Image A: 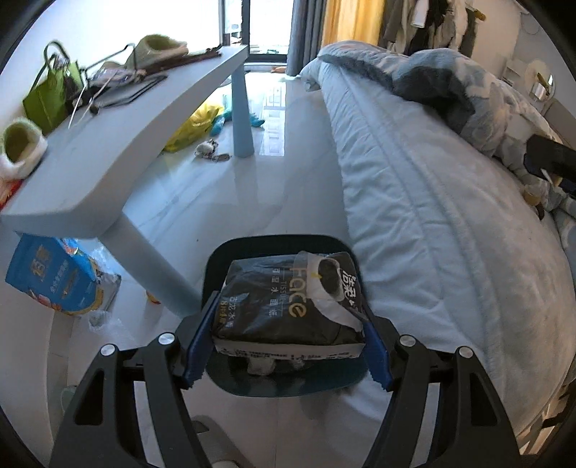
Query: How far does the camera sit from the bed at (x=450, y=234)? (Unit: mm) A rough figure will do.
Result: 178
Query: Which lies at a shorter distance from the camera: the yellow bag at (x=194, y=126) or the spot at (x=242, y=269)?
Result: spot at (x=242, y=269)
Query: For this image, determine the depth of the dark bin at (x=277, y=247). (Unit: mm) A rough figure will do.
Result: 325
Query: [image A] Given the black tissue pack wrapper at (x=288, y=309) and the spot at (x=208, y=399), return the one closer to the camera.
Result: black tissue pack wrapper at (x=288, y=309)
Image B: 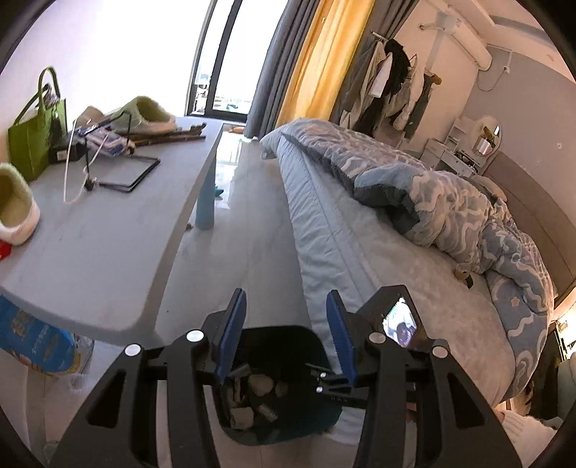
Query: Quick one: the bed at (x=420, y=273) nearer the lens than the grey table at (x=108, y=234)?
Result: no
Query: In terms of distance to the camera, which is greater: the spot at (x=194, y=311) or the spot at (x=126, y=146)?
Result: spot at (x=194, y=311)
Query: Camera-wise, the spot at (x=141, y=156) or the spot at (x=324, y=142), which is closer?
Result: spot at (x=141, y=156)
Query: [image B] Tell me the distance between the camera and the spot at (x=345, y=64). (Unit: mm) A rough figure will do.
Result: 1397
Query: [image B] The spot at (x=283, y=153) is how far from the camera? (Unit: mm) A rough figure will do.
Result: 1050
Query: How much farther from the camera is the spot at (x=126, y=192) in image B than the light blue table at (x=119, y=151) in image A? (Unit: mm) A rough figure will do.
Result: 129
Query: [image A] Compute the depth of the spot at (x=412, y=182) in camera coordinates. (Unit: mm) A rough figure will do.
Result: 244
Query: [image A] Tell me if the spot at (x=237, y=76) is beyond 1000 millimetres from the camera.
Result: no
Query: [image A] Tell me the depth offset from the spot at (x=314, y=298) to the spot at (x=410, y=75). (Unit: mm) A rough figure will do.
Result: 165
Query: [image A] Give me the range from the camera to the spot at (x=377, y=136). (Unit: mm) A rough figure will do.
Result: 343
